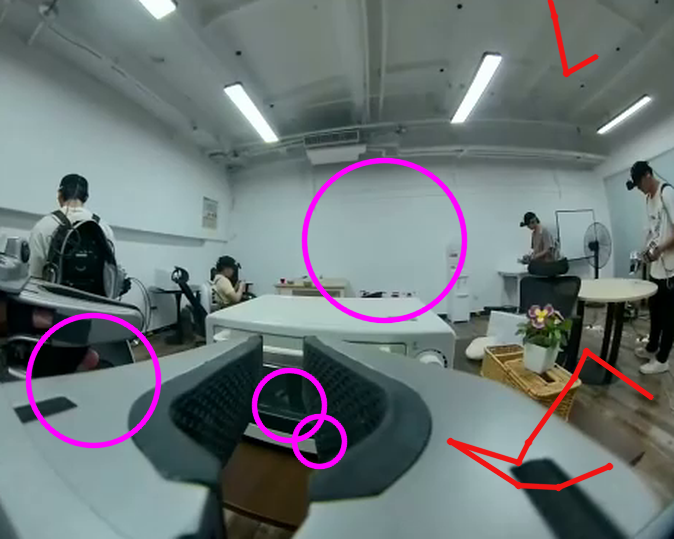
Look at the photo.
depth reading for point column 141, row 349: 1.91m
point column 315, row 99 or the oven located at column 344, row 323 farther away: Point column 315, row 99
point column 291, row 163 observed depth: 3.85m
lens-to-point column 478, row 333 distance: 2.89m
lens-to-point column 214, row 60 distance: 1.39m
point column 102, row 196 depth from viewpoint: 1.41m
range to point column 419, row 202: 3.66m
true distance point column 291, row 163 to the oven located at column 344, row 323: 4.18m
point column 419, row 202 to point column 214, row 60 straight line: 3.61m
